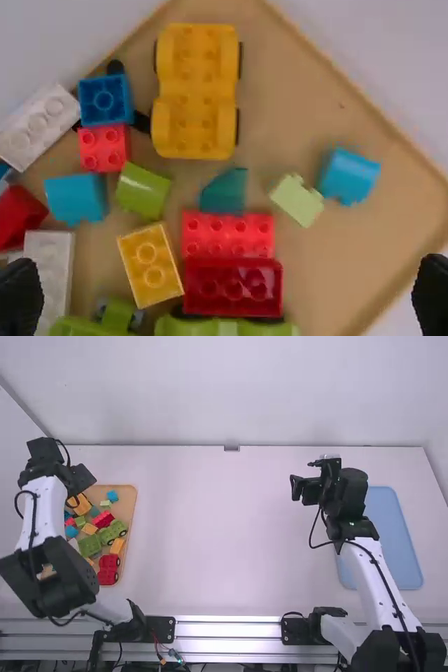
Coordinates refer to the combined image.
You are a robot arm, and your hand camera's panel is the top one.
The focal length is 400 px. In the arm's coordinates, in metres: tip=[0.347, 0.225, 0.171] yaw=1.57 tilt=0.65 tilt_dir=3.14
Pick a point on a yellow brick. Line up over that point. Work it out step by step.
Yellow brick: pixel (149, 263)
Where the gripper would land: (227, 234)
Error right in the image ≈ -0.051 m
Error up in the image ≈ -0.018 m
Image right, in the arm's axes = (cos(yaw), sin(yaw)) = (cos(1.57), sin(1.57)) = (0.001, 1.000)
Image up, in the arm's axes = (-sin(yaw), cos(yaw)) = (-1.000, 0.001)
Move = error right × image right + error up × image up = -0.051 × (0.001, 1.000) + (-0.018) × (-1.000, 0.001) = (0.018, -0.051) m
Target = tip + move = (0.347, 0.225) + (0.018, -0.051) = (0.365, 0.174) m
Length of the move = √(0.018² + (-0.051)²) = 0.054 m
Already lined up (within 0.02 m)? 0.054 ≥ 0.02, so no
